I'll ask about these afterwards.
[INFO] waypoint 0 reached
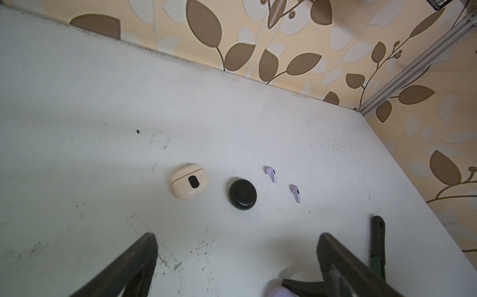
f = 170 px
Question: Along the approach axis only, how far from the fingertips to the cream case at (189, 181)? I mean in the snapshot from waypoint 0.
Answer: 138 mm

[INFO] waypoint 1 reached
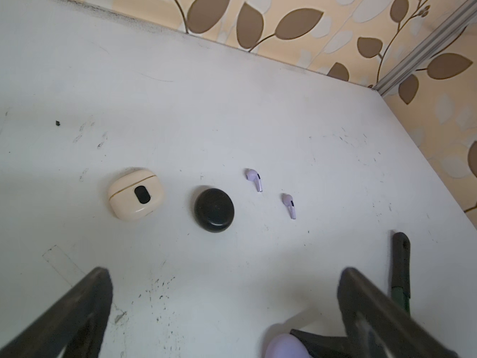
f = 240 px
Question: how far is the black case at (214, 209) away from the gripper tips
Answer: 185 mm

